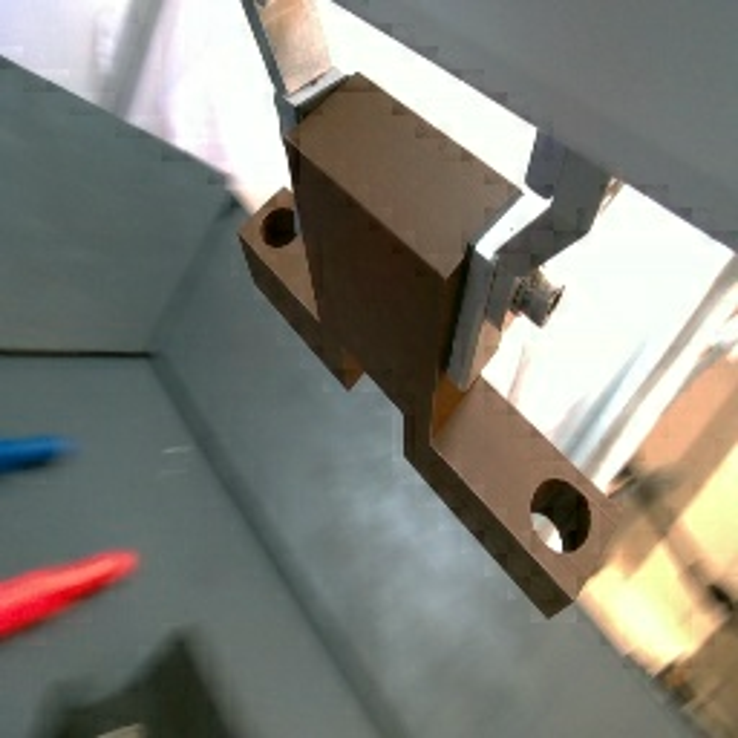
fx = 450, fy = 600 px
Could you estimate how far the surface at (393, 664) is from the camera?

about 16.4 in

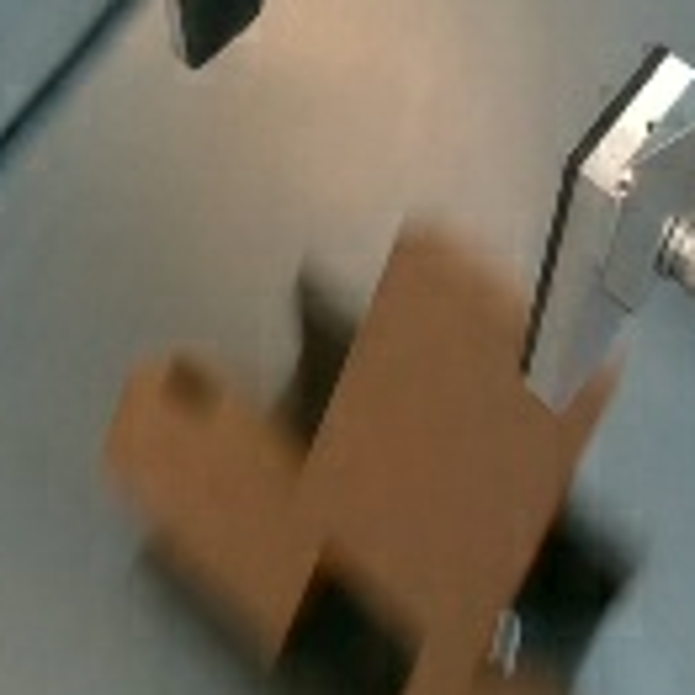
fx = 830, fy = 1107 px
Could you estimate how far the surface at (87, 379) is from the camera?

about 11.8 in

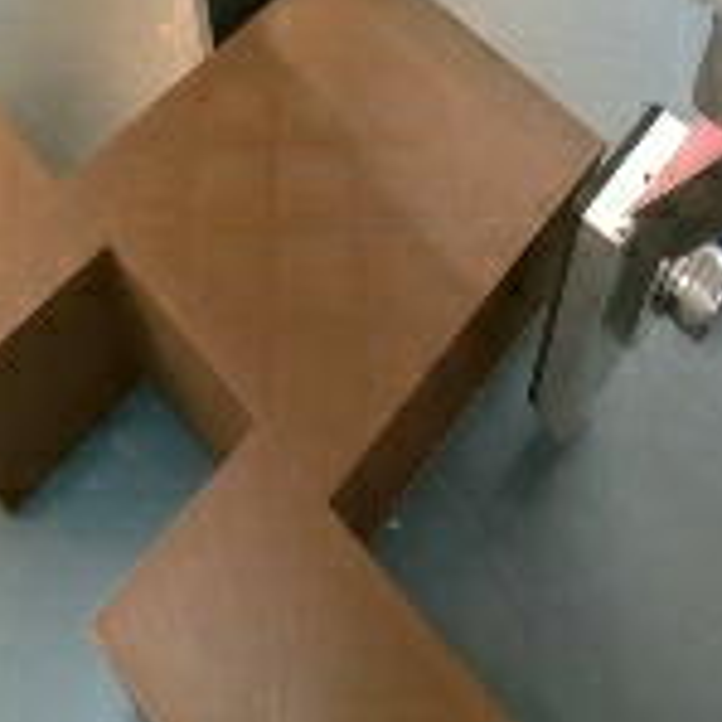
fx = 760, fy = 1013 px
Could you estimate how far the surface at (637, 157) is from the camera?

about 4.4 in

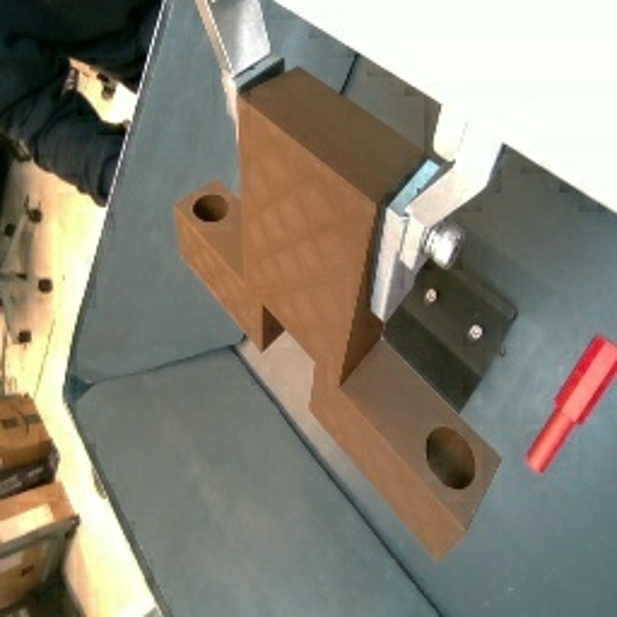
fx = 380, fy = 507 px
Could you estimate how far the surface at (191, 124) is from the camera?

about 17.5 in

